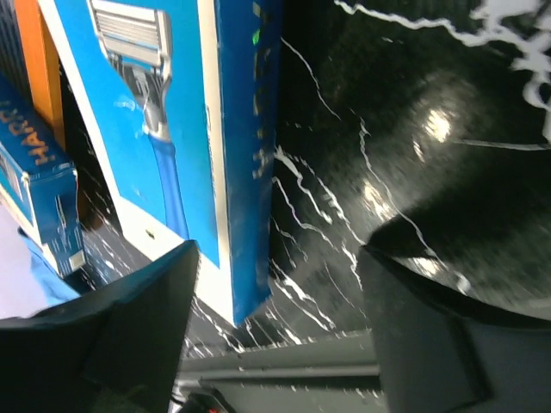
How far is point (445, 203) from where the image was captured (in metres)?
0.117

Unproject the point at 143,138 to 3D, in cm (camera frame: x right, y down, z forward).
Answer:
(-6.3, -3.4, 15.6)

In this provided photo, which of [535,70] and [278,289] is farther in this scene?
[278,289]

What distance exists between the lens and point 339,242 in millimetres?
160

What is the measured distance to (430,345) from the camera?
7.8 centimetres

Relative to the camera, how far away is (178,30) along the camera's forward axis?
4.13 inches

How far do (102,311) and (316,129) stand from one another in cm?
9.7

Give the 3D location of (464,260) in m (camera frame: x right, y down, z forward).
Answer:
(0.069, 0.019, 0.124)

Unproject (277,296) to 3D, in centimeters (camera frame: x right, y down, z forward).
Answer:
(-0.1, 5.7, 22.5)

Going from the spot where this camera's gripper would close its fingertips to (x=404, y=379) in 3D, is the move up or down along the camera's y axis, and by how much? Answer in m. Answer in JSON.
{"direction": "down", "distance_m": 0.029}

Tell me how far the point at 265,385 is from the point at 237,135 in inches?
11.41

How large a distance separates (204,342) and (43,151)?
0.845 ft

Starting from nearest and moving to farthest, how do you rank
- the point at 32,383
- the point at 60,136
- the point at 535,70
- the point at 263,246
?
the point at 32,383, the point at 535,70, the point at 263,246, the point at 60,136

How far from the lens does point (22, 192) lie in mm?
264

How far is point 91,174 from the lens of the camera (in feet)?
1.064

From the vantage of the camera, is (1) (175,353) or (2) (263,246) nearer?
(1) (175,353)

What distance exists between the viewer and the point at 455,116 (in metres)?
0.101

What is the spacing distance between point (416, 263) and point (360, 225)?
0.090 ft

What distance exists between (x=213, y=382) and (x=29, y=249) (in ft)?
1.711

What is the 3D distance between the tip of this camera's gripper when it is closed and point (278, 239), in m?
0.041

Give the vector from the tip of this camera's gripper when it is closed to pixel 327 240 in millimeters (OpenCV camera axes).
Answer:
(26, -5, 16)

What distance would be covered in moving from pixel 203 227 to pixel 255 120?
0.203ft

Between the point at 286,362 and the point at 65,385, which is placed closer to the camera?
the point at 65,385

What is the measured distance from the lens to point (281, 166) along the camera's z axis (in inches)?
6.20

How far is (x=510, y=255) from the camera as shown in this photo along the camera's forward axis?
4.43 inches

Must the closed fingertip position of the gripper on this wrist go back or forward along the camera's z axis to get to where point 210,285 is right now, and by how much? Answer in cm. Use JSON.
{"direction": "forward", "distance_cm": 4.2}

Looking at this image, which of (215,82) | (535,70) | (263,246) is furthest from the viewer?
(263,246)
